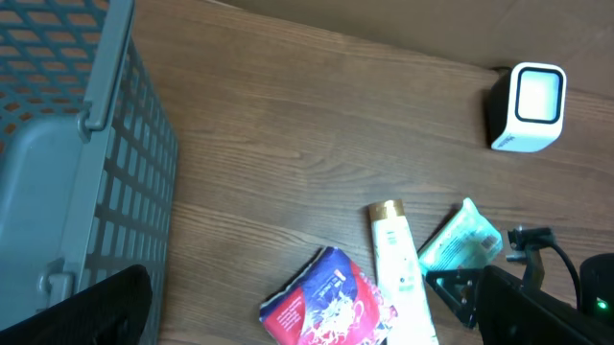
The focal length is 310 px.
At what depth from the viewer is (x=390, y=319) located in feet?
1.265

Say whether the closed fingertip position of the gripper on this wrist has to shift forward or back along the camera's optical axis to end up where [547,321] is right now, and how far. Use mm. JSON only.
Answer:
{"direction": "back", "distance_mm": 30}

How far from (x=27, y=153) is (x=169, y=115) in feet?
0.696

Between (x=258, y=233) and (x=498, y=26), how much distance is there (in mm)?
506

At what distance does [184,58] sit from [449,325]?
1.975 ft

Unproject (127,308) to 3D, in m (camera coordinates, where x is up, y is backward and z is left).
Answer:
(-0.037, -0.084, 0.049)

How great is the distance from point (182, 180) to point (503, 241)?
0.504 meters

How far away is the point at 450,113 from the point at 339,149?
0.213m

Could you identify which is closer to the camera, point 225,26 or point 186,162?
point 186,162

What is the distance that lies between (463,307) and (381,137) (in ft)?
0.907

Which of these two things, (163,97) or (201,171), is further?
(163,97)

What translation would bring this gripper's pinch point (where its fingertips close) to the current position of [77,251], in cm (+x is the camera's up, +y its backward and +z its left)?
(-1.3, -9.0, 13.8)

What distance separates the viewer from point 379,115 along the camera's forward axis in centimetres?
53.6

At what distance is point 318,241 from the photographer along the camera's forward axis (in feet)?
1.519

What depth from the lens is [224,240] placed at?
1.496ft

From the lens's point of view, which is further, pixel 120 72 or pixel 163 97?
pixel 163 97

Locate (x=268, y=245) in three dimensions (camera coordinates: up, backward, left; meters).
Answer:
(-0.106, -0.457, 0.059)

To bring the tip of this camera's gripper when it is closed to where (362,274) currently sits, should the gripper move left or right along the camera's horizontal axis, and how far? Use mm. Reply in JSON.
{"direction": "right", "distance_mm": 71}

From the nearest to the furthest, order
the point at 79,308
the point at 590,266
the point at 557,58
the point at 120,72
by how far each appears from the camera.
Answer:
1. the point at 79,308
2. the point at 120,72
3. the point at 590,266
4. the point at 557,58

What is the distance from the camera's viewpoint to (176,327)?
416 mm

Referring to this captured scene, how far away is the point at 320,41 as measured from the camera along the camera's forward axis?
22.73 inches

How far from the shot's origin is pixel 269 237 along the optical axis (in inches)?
18.14

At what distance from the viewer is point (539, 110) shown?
0.476 m

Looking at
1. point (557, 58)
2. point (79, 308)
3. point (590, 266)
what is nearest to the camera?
point (79, 308)

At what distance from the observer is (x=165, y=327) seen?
41.6cm

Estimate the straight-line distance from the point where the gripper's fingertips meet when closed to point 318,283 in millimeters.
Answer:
314

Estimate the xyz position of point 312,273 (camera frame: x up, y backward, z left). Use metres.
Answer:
(-0.128, -0.397, -0.005)
